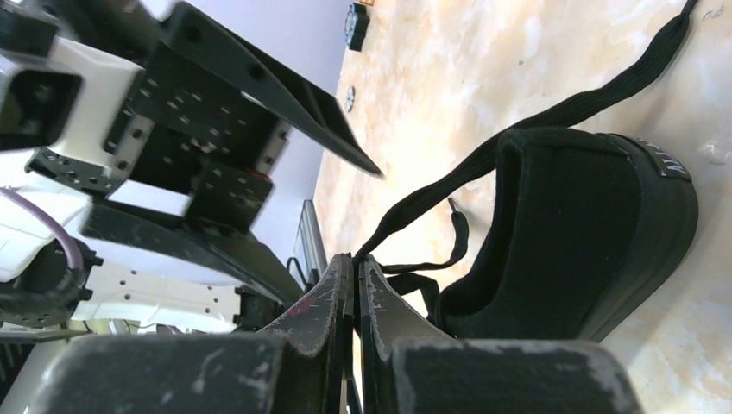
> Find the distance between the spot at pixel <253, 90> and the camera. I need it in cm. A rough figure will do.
19
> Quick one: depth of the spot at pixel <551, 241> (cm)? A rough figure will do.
13
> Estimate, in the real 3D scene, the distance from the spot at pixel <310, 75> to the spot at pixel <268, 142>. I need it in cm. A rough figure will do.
51
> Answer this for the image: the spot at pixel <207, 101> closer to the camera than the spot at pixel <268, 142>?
yes
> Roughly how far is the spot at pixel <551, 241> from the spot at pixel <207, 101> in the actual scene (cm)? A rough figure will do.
19
